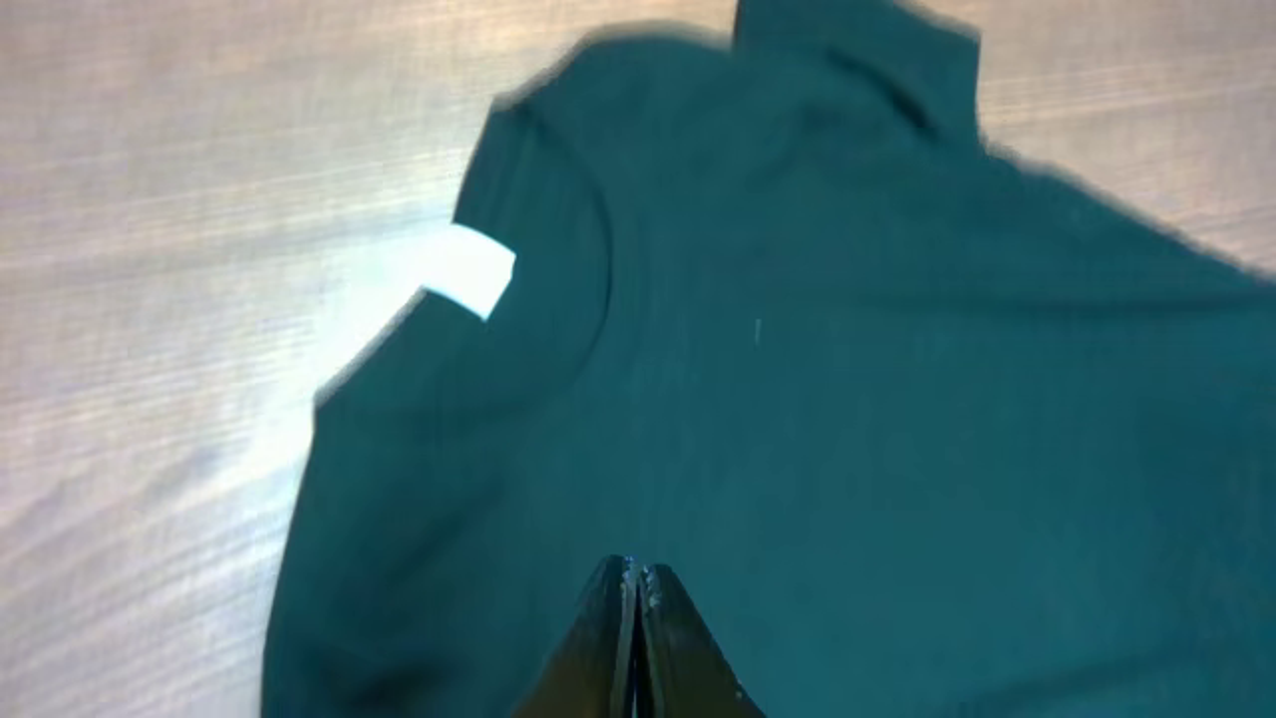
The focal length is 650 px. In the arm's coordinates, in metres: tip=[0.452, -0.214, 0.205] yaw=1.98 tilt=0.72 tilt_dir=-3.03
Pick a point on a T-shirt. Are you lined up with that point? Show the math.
T-shirt: at (852, 379)
Spot straight below the gripper: (519, 537)
Error right in the picture ≈ 0.176 m
Error up in the picture ≈ 0.083 m
Picture right, in the arm's axes = (cos(yaw), sin(yaw)) = (cos(1.98), sin(1.98)) = (-0.398, 0.917)
Picture up, in the arm's axes = (-sin(yaw), cos(yaw)) = (-0.917, -0.398)
Move = error right × picture right + error up × picture up = 0.176 × (-0.398, 0.917) + 0.083 × (-0.917, -0.398) = (-0.146, 0.128) m
Target = tip + move = (0.452, -0.214) + (-0.146, 0.128) = (0.306, -0.086) m
Length of the move = √((-0.146)² + 0.128²) = 0.194 m
Lined up (within 0.02 m)? 0.194 ≥ 0.02, so no
